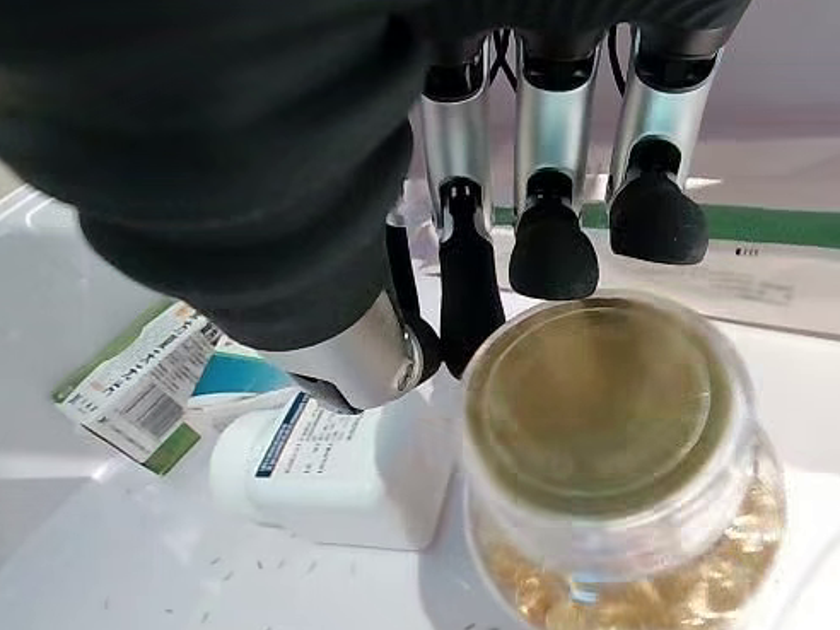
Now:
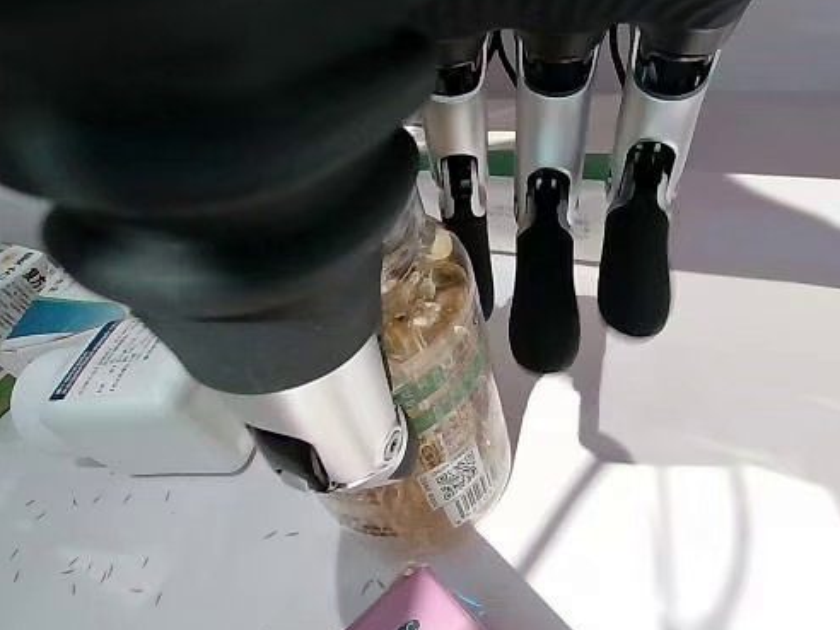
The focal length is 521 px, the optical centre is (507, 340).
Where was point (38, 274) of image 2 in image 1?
[211, 327]
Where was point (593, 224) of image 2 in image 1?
[795, 293]
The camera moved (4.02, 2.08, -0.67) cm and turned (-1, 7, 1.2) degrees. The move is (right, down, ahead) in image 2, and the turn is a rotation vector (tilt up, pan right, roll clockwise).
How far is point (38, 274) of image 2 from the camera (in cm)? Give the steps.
In image 1: (211, 327)
Lens distortion: small
With the camera's turn undone = (211, 327) rotated by (1, -7, -1.2) degrees = (120, 324)
Disparity in x = 120 - 38 = 82 px
Pixels from centre = 120 - 507 = -387 px
Depth = (focal length · move right - pixels from centre · move ahead) / disparity = (521 · 4.02 - (-387) · (-0.67)) / 82 = (2094.42 - 259.29) / 82 = 1835.13 / 82 = 22.4 cm
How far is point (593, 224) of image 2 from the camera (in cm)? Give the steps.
In image 1: (795, 293)
Lens distortion: small
With the camera's turn undone = (795, 293) rotated by (1, -7, -1.2) degrees = (716, 282)
Disparity in x = 716 - 593 = 123 px
Pixels from centre = 716 - 507 = 209 px
Depth = (focal length · move right - pixels from centre · move ahead) / disparity = (521 · 4.02 - 209 · (-0.67)) / 123 = (2094.42 - (-140.03)) / 123 = 2234.45 / 123 = 18.2 cm
